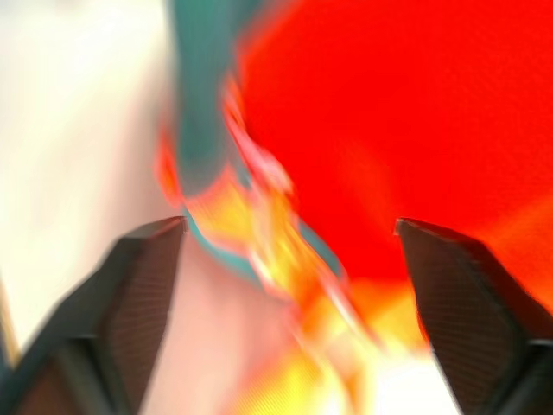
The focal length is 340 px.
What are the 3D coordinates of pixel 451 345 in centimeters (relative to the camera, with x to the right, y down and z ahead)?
(4.0, 3.1, 7.6)

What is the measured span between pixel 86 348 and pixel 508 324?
0.240 feet

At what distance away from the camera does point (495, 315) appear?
2.44 inches

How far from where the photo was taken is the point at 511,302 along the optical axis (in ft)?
0.20

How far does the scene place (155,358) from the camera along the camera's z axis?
0.261ft

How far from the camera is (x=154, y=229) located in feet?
0.28

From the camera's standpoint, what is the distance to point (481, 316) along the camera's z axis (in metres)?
0.07

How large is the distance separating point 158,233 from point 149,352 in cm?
2.6

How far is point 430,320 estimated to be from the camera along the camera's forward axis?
83 millimetres

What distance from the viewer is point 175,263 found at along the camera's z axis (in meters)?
0.10

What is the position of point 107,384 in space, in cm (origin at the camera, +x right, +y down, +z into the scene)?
(-3.0, 3.3, 6.2)

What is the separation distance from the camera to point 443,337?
0.08m

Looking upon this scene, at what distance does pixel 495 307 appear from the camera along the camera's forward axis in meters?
0.06

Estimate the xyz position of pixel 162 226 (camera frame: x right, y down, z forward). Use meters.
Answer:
(-0.029, 0.005, 0.089)
